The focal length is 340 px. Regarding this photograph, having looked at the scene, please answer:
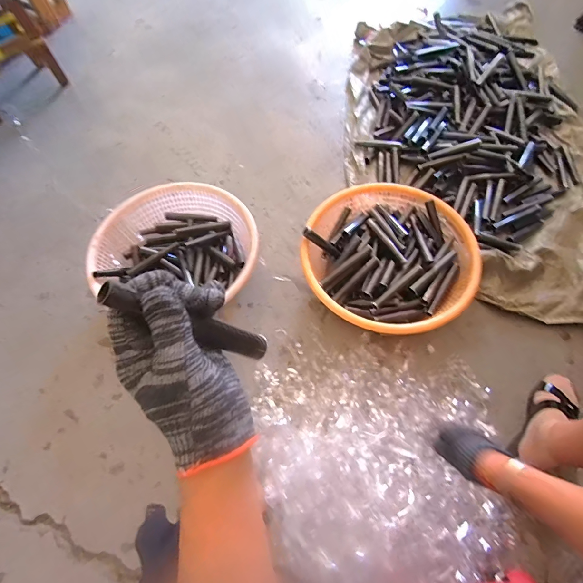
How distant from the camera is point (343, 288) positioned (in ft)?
2.751

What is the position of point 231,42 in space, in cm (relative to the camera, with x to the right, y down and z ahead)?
(-24.4, -100.9, 138.3)

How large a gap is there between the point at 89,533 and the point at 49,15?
6.270ft

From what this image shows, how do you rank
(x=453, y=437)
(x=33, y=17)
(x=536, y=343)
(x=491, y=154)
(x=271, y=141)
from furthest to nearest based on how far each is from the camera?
(x=33, y=17)
(x=271, y=141)
(x=491, y=154)
(x=536, y=343)
(x=453, y=437)

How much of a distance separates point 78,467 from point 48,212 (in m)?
0.727

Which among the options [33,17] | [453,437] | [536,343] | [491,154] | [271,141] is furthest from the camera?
[33,17]

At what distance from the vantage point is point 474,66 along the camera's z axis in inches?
42.21

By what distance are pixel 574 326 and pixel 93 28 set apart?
206.0cm

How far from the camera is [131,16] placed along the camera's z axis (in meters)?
1.498

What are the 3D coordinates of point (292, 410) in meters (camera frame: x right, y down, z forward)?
(0.003, 0.257, 0.737)

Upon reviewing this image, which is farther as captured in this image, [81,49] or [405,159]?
[81,49]

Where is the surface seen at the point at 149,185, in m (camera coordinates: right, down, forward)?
(-0.454, -0.338, 1.090)

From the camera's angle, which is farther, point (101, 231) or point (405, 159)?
point (405, 159)

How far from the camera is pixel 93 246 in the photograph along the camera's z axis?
0.836 metres

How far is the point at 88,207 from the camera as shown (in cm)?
104.1

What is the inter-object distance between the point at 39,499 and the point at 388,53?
5.592 ft

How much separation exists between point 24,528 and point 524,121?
5.410 ft

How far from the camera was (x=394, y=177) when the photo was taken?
1048 millimetres

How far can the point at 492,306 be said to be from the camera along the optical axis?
84.6 centimetres

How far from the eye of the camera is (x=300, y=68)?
133.2 cm

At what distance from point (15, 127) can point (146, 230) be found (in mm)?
768

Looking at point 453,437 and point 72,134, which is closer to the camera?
point 453,437

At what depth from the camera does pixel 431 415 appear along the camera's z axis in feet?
2.326
